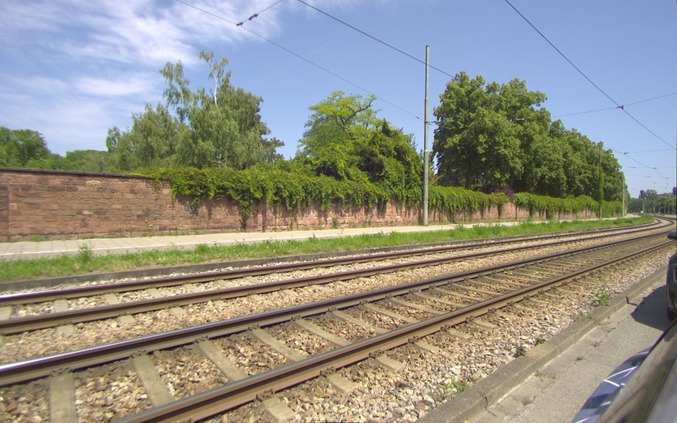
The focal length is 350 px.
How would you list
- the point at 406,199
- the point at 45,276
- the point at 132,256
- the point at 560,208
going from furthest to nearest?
the point at 560,208, the point at 406,199, the point at 132,256, the point at 45,276

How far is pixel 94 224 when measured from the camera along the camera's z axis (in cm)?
1149

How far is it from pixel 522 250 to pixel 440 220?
12442mm

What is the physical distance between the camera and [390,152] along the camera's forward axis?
860 inches

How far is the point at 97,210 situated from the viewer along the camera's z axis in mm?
11560

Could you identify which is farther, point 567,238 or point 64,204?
point 567,238

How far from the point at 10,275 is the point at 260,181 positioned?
9.48m

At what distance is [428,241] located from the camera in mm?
13467

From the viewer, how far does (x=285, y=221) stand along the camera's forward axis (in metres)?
16.3

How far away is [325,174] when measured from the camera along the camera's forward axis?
18.8 metres

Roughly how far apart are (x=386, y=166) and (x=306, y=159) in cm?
474

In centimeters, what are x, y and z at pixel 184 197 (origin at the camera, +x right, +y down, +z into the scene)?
(-569, -35, 1329)

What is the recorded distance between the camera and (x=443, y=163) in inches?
1833

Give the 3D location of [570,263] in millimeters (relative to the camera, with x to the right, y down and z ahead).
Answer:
(6811, 1555, 10083)

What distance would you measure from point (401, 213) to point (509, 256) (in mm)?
11182

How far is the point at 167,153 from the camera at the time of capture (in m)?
40.1

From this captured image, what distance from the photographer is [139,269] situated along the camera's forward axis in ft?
23.2

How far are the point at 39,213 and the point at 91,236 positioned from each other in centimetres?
148

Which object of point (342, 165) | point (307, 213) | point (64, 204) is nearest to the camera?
point (64, 204)

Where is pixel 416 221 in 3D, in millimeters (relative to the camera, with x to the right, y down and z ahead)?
(5514, 874, 23392)

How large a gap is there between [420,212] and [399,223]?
2477 millimetres

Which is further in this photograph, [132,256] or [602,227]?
[602,227]

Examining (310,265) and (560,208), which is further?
(560,208)
